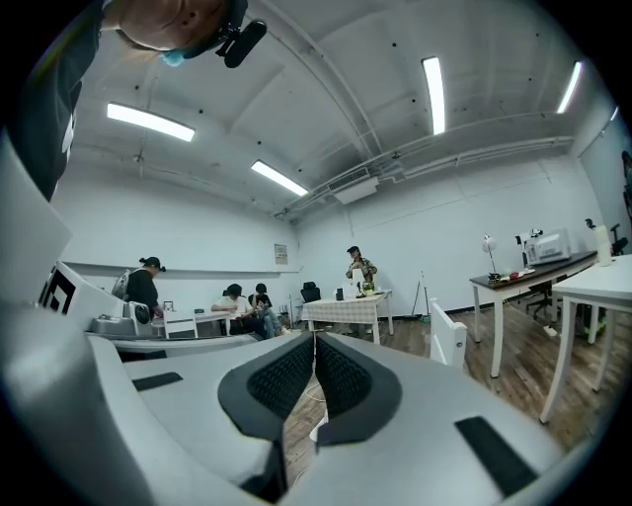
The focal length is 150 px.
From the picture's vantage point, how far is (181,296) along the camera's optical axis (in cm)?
202.4

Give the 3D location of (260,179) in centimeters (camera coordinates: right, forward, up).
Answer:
(-119.8, 293.8, 170.0)

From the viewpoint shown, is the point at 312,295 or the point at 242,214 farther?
the point at 312,295

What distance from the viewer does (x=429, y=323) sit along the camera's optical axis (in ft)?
6.920

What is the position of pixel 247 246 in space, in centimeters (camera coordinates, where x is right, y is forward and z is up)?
(-154.2, 322.3, 23.9)

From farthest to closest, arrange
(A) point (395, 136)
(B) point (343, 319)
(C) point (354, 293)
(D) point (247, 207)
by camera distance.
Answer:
(D) point (247, 207) → (A) point (395, 136) → (C) point (354, 293) → (B) point (343, 319)

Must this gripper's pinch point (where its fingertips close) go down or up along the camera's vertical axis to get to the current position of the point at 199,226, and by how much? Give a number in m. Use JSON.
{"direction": "up", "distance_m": 0.639}

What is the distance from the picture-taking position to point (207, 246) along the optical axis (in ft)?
8.252

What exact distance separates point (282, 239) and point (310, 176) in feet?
6.049

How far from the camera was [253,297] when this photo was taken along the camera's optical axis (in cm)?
265.9

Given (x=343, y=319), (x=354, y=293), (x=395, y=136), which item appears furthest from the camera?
(x=395, y=136)

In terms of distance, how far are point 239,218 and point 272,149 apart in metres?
1.674

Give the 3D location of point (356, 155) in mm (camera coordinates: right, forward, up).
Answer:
(894, 2756, 2161)

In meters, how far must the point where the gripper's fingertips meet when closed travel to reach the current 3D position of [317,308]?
1.904

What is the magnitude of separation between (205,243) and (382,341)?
11.553 ft

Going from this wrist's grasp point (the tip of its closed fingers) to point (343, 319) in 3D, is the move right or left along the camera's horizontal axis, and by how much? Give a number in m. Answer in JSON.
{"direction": "right", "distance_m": 0.339}

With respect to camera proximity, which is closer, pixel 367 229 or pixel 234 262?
pixel 234 262

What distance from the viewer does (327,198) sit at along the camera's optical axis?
156.44 inches

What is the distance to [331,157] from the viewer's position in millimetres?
2760

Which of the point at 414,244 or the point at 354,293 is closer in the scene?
the point at 354,293

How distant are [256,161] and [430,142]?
3.311 meters

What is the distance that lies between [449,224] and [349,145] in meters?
2.529

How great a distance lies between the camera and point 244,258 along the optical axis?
3114mm

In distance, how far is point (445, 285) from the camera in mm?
2301

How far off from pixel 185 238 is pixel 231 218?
1094 mm

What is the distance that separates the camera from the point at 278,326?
2.621m

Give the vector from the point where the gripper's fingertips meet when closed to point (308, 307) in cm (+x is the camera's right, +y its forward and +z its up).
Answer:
(-8.2, 189.2, -65.0)
